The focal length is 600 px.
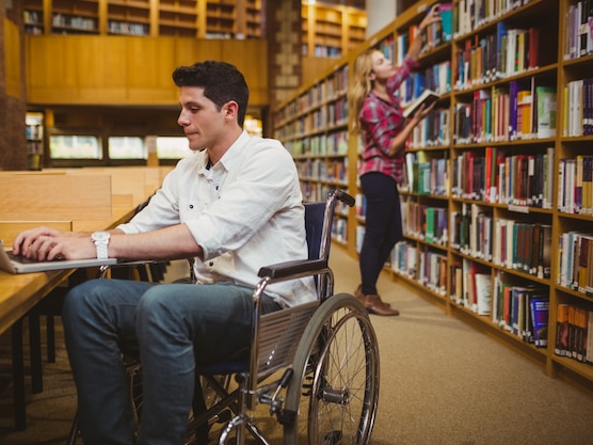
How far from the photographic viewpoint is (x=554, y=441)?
2.05 meters

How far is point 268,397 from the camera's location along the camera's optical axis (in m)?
1.35

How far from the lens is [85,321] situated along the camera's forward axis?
1.35 metres

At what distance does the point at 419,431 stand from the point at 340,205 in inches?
200

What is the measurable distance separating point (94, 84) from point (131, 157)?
157 cm

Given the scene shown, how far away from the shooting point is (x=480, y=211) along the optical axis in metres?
3.53

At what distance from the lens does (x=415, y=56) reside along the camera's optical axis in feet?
13.2

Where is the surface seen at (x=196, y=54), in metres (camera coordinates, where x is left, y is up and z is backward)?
(1.84, 3.08, -11.10)

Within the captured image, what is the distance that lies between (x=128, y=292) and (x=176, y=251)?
0.51 feet

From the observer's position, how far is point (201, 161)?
1.78m

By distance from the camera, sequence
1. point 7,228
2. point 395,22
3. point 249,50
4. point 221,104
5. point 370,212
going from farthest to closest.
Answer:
point 249,50
point 395,22
point 370,212
point 7,228
point 221,104

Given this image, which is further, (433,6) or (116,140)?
(116,140)

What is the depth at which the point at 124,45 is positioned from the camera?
36.0 feet

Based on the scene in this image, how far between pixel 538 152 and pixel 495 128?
0.93 feet

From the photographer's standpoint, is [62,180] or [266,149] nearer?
[266,149]

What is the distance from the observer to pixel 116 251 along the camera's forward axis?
1.41 meters

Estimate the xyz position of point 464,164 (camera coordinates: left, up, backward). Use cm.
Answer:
(-99, 34, -358)

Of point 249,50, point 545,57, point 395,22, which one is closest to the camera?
point 545,57

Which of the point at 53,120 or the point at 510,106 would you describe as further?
the point at 53,120

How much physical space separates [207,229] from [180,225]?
70 millimetres

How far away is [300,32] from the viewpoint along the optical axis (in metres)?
11.3

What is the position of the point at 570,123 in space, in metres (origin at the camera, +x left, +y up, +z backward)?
(-1.15, 0.42, -2.57)

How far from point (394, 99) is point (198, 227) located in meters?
2.65
